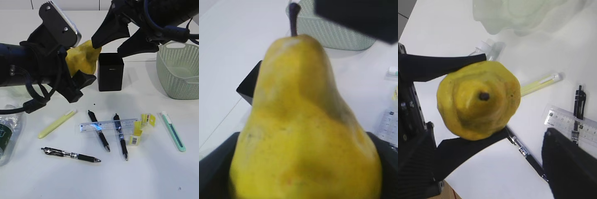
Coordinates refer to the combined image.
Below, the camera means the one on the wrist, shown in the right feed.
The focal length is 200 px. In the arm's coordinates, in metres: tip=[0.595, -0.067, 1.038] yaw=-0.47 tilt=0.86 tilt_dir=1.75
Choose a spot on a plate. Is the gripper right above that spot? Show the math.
Plate: pixel (520, 15)
Spot straight below the gripper: (574, 135)
Error right in the picture ≈ -0.088 m
Error up in the picture ≈ 0.253 m
Picture right, in the arm's axes = (cos(yaw), sin(yaw)) = (cos(-0.47), sin(-0.47)) = (0.892, -0.453)
Picture up, in the arm's axes = (-sin(yaw), cos(yaw)) = (0.453, 0.892)
Move = error right × picture right + error up × picture up = -0.088 × (0.892, -0.453) + 0.253 × (0.453, 0.892) = (0.036, 0.266) m
New position = tip + move = (0.595, -0.067) + (0.036, 0.266) = (0.631, 0.199) m
Distance to move = √(0.036² + 0.266²) = 0.268 m
Lined up (within 0.02 m)? 0.268 ≥ 0.02, so no
